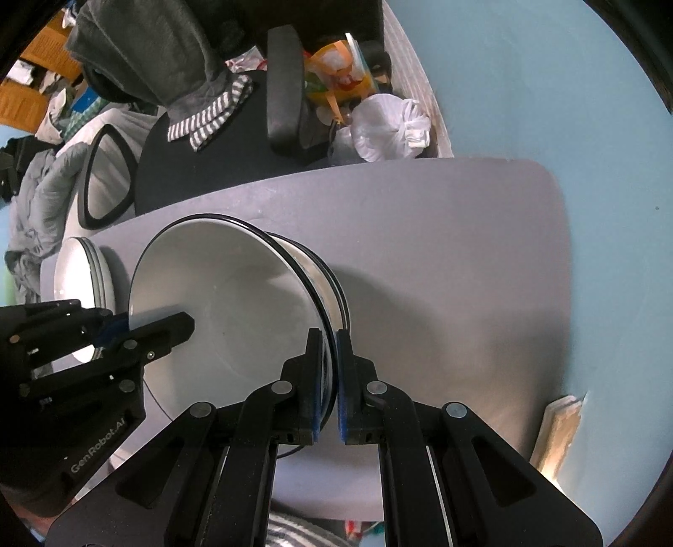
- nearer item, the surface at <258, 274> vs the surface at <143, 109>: The surface at <258, 274>.
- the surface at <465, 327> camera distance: 18.3 centimeters.
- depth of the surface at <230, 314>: 14.5 centimeters.
